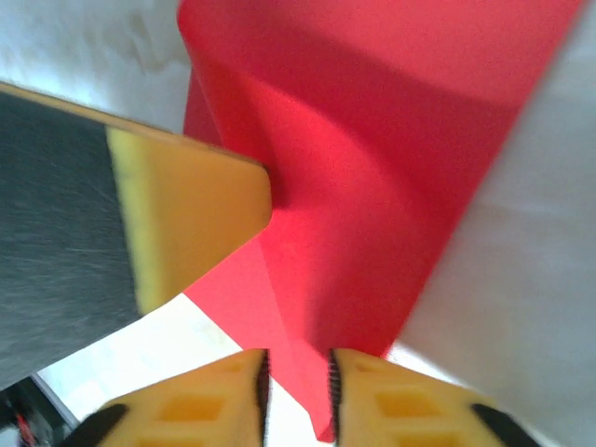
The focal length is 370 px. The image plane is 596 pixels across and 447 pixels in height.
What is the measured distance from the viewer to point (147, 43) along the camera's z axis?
0.439ft

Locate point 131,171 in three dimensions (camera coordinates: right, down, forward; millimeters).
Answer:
(-29, -10, 63)

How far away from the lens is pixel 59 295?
65 mm

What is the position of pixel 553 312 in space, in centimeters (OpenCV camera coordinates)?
(5.4, 1.8, 7.7)

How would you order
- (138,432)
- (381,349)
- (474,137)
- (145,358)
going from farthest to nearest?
(145,358) → (381,349) → (474,137) → (138,432)

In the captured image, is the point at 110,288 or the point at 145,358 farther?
the point at 145,358

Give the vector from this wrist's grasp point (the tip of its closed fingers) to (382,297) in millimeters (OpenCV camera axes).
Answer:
(22, -16, 7)

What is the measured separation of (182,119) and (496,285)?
0.371 ft

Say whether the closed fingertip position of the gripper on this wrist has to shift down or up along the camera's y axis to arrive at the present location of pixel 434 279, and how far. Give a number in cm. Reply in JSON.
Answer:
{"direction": "up", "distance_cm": 2.2}

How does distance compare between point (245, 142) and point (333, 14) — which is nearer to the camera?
point (333, 14)

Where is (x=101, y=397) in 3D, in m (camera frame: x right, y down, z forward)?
(-0.134, 0.116, 0.247)

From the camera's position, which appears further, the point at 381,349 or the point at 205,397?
the point at 381,349

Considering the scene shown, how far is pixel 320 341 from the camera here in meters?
0.116

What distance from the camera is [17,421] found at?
1.177ft

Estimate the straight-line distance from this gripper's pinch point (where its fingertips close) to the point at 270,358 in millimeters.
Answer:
44

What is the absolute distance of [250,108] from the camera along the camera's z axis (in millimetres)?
109

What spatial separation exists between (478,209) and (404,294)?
0.095 feet

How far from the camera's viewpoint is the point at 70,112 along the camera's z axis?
6.0 centimetres

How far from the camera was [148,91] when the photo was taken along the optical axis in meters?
0.140

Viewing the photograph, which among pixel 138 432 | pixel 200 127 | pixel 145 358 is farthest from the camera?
pixel 145 358

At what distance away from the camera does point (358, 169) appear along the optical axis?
0.312 feet

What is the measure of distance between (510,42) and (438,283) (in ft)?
0.178

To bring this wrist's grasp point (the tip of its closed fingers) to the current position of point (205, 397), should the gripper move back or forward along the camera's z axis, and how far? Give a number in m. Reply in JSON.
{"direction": "back", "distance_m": 0.024}

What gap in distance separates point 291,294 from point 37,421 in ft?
1.200

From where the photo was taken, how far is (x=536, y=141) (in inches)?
2.83

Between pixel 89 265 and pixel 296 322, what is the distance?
0.071 metres

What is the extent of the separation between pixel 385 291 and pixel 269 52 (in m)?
0.074
